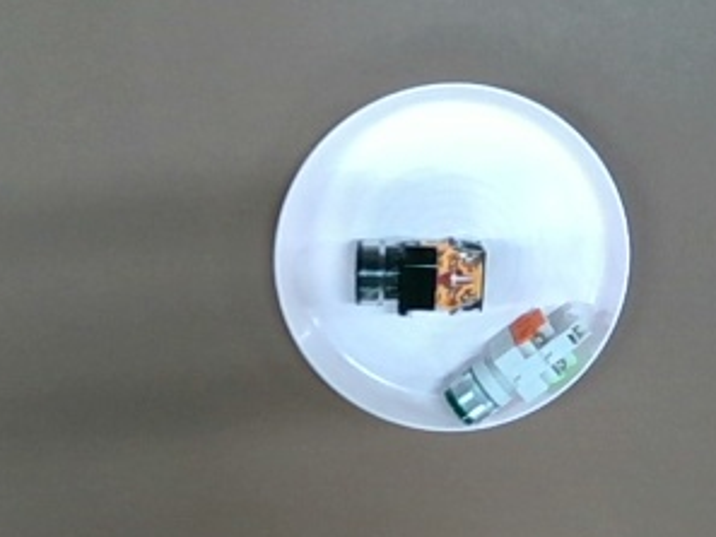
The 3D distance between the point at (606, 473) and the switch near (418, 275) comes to 0.166 m.
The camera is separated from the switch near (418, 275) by 0.476 m.
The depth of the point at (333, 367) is 0.507 m.
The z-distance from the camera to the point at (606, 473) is 0.523 m.
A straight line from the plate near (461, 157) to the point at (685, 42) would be 0.126 m long.
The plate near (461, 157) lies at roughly 0.489 m from the camera.
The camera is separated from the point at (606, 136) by 0.486 m.
